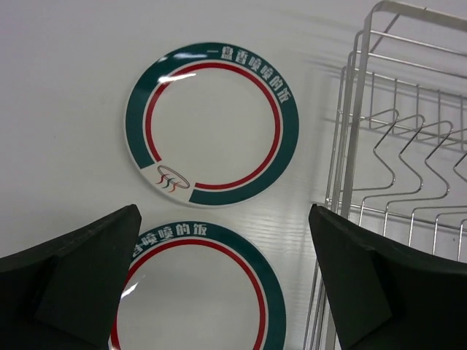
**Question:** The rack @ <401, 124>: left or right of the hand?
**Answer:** right

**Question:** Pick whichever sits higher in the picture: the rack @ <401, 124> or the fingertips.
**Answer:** the rack @ <401, 124>

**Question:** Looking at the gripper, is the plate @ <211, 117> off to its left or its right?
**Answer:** left

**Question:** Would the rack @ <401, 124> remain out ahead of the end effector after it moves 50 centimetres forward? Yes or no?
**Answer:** no

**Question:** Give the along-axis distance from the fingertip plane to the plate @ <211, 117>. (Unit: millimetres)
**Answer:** 193 millimetres

